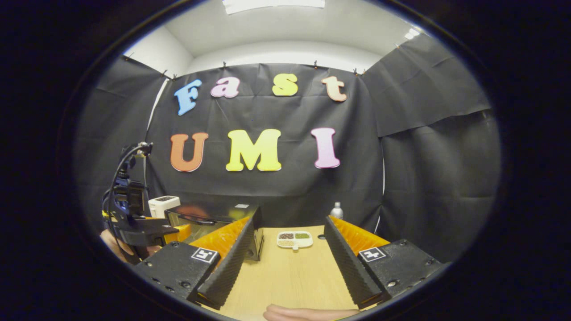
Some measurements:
For this image, is the camera closer to the point at (x=284, y=263) or not, when compared with the point at (x=329, y=131)?
A. No B. Yes
Answer: B. Yes
For this image, is the camera closer to the point at (x=219, y=98) or not, when compared with the point at (x=299, y=58)?
A. No B. Yes
Answer: B. Yes
How far off is the point at (x=271, y=98) from the point at (x=284, y=263)?
A. 105.4 cm B. 170.1 cm C. 274.5 cm
Answer: A. 105.4 cm
Find the distance between the point at (x=271, y=98) and the camera.
A. 91.2 cm B. 415.3 cm C. 194.6 cm D. 42.8 cm
Answer: A. 91.2 cm
Give the depth of the point at (x=272, y=133) relative to the camera.
A. 47.4 cm B. 88.9 cm
Answer: B. 88.9 cm
is the camera less than 40 cm away from the point at (x=320, y=65)
A. No B. Yes
Answer: A. No
